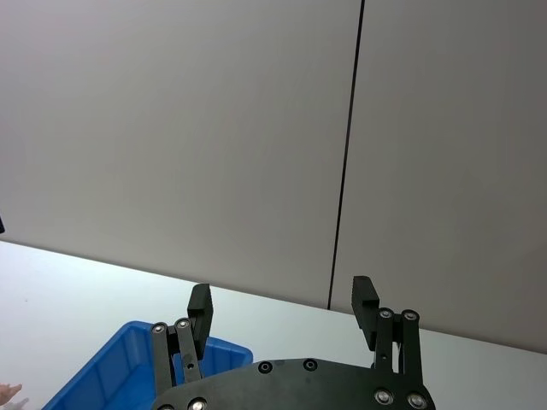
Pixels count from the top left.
What distance separates the surface at [338, 41] from the camera? Answer: The camera is 16.8 inches from the surface at [338, 41].
So how far away from us is the surface at [65, 96] in this picture? Answer: I'd estimate 22.4 inches.
Ranking the surface at [443, 263] and the surface at [454, 97] by distance from the camera, which comes out farther? Answer: The surface at [443, 263] is farther.
Estimate how far from the lens the surface at [163, 38] is. Answer: About 19.2 inches.
the depth at the surface at [37, 278]? Answer: It's 24.2 inches away.
